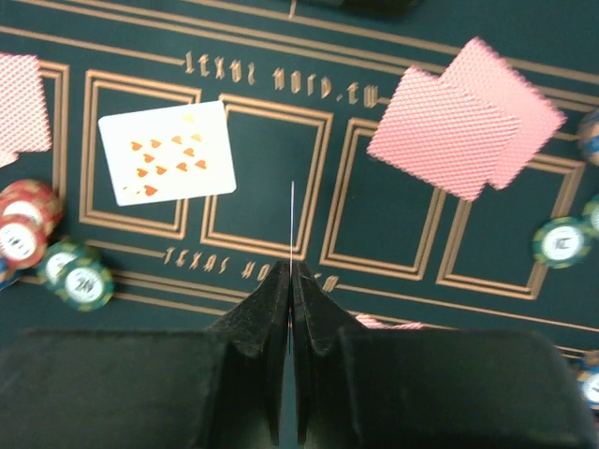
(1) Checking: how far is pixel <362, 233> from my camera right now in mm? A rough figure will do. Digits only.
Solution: 274
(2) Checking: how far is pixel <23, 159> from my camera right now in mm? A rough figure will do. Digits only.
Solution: 264
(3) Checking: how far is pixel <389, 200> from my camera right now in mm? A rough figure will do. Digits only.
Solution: 268
